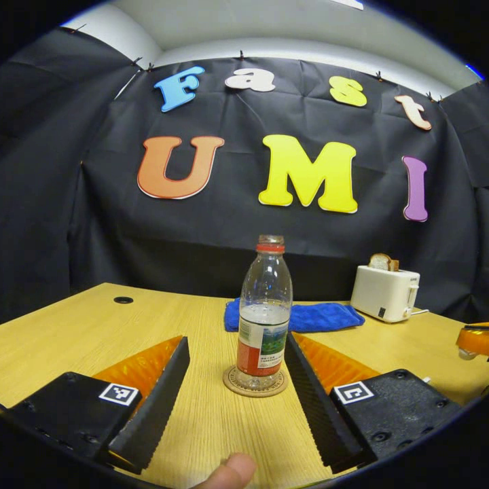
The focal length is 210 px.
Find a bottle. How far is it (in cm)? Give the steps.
Pixel: (267, 287)
Opposite edges: (239, 310), (289, 314)
Size in the image = √((289 - 239)² + (314 - 310)²) = 50 px
Real size ≈ 5.0 cm
Distance from the camera = focal length · real size / size in the image = 210 · 5.0 / 50 = 21.0 cm
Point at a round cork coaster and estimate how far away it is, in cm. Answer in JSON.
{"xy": [279, 386], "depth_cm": 21.6}
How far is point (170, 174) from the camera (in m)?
0.629
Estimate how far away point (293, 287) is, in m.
0.640
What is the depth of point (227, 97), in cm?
65.4
